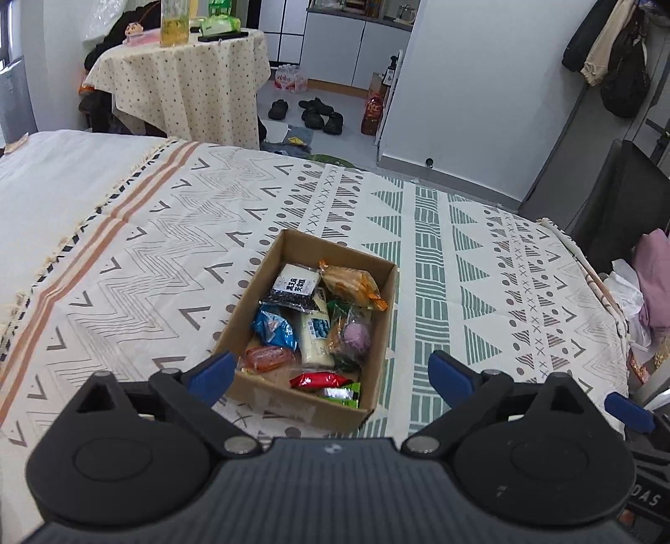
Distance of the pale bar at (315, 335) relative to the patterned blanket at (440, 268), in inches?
11.5 inches.

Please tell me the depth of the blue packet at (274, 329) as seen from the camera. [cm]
35.4 centimetres.

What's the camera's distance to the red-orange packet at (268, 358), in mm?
348 millimetres.

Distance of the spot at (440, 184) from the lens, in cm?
165.4 centimetres.

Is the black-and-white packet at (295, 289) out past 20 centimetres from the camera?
Yes.

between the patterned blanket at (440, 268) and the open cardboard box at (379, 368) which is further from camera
The patterned blanket.

